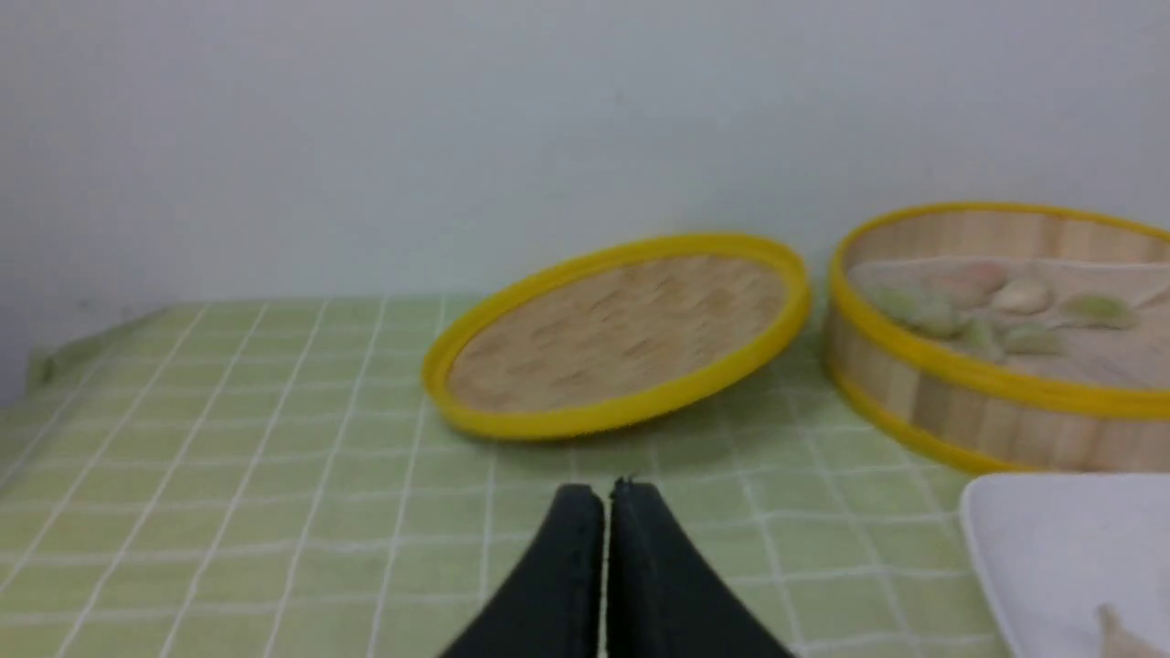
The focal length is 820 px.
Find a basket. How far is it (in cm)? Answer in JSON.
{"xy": [632, 330], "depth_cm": 56.9}
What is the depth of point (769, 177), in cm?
62.9
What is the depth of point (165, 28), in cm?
55.8
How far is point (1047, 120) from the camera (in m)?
0.609
